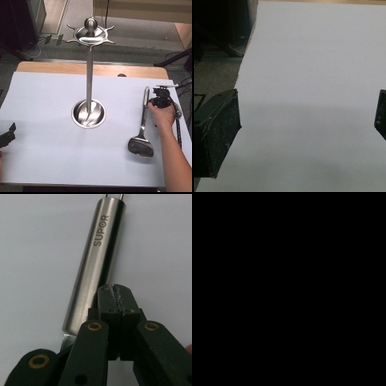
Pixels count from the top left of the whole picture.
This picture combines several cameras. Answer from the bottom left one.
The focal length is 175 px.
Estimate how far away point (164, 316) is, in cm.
11.2
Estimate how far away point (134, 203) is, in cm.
13.7
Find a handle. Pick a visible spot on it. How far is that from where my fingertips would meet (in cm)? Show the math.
Where the fingertips would meet: at (112, 299), depth ≈ 11.2 cm
Handle: at (97, 262), depth ≈ 11.2 cm
Forward = object depth - fingertip depth = 11.2 - 11.2 = 0.0 cm
Right of the fingertips ≈ -1.0 cm
Down from the fingertips ≈ -2.4 cm
Straight-line distance = √(forward² + right² + down²) = √(0.0² + (-1.0)² + (-2.4)²) = 2.6 cm
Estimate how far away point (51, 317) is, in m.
0.122
